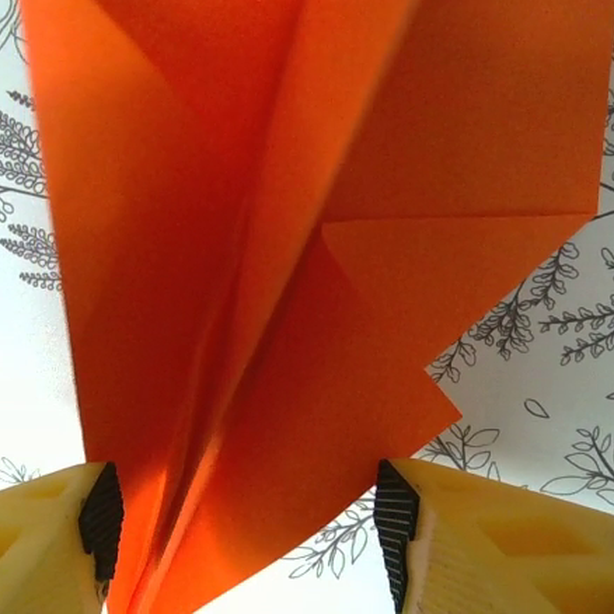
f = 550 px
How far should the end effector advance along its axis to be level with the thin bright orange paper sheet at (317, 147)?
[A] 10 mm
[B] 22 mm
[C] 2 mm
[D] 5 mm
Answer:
B
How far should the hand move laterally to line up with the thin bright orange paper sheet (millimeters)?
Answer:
11 mm to the right.
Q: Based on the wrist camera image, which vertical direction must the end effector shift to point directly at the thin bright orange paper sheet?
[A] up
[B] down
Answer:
A
